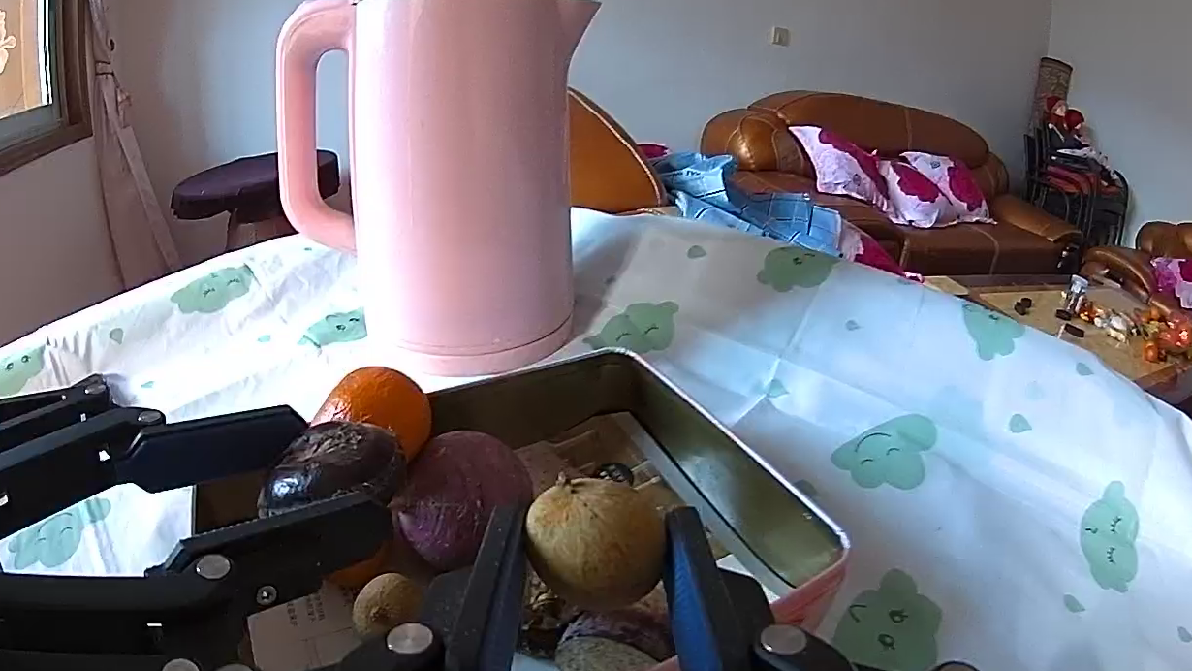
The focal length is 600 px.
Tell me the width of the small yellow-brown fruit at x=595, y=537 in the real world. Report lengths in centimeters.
Best guess: 2.6 centimeters.
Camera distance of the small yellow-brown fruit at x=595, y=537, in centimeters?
Its depth is about 10.5 centimeters.
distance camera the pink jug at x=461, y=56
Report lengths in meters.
I'd say 0.262 meters.
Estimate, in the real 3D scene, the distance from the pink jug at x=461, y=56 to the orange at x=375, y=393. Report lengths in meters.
I get 0.179 meters.
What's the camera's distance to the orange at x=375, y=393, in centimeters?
Its depth is about 19.2 centimeters.
